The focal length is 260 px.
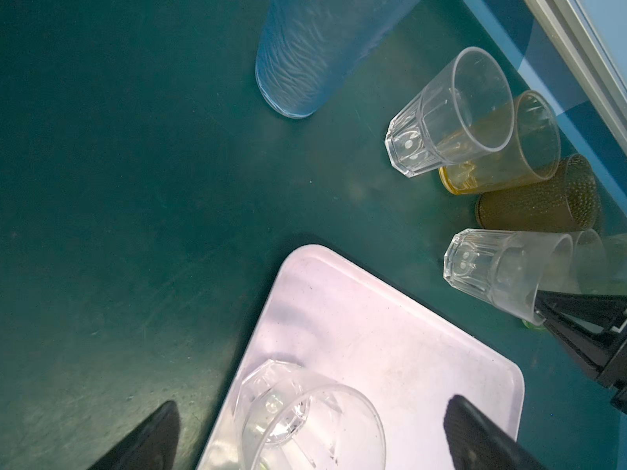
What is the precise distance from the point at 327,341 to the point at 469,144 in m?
0.200

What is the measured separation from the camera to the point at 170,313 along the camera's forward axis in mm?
186

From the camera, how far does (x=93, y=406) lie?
160 mm

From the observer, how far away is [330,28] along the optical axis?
157mm

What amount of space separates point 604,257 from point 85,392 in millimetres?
521

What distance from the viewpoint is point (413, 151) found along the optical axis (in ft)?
0.880

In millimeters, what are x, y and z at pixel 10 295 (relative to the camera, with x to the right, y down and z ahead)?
(-179, 33, 152)

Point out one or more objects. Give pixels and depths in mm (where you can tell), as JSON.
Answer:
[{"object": "clear faceted glass", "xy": [307, 423]}, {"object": "lilac-pink tray", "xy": [388, 346], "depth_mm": 263}]

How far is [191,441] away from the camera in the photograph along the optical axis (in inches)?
7.07

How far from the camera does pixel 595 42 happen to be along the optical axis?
343 mm

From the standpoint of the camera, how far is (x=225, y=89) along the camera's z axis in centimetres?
22.5

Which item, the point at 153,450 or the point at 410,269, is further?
the point at 410,269

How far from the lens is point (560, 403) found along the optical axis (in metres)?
0.403

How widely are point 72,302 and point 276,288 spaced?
13.2 centimetres

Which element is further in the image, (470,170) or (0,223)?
(470,170)

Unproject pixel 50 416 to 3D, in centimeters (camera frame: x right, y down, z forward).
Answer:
(-16.1, 10.3, 15.0)

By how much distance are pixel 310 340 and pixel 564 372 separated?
47.3 centimetres

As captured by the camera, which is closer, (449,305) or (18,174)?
(18,174)
